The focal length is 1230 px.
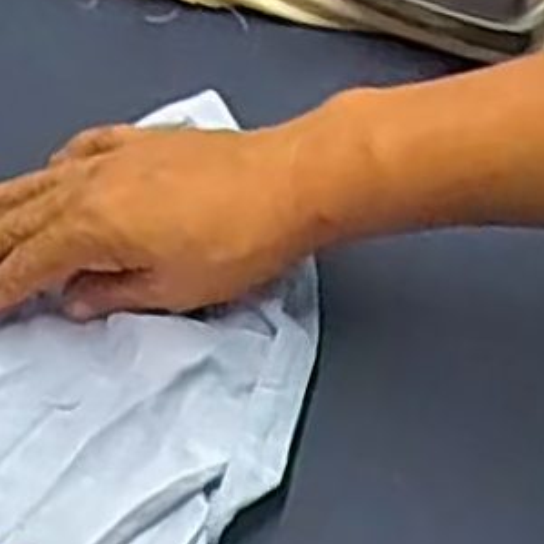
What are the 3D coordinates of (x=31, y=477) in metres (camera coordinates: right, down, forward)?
(-0.085, 0.072, 0.428)

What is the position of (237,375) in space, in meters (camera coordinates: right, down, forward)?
(-0.012, 0.036, 0.429)

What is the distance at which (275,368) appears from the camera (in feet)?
1.41

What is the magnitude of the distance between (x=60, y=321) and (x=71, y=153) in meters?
0.07

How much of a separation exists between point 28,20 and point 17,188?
10.3 cm

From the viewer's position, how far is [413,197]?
0.39 metres

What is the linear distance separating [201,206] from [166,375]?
0.06 metres

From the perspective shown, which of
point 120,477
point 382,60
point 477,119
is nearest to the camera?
point 477,119

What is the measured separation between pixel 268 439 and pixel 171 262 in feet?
0.23

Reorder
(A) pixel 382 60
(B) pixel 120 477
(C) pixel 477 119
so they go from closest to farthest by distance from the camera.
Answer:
(C) pixel 477 119
(B) pixel 120 477
(A) pixel 382 60

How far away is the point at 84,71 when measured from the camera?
53.1 centimetres

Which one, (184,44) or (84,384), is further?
(184,44)

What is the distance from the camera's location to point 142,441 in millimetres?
423

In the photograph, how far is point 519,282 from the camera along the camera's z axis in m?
0.47

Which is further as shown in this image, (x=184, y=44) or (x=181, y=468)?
(x=184, y=44)

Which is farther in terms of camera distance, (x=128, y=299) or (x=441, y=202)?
(x=128, y=299)

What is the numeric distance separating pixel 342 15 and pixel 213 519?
0.754 ft

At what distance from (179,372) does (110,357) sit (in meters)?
0.03

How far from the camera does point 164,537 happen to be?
403 millimetres

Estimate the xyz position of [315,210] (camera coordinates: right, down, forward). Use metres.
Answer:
(0.014, -0.020, 0.404)

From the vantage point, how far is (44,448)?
0.43m

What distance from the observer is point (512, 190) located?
1.239 feet

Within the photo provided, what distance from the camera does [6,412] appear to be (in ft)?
1.45
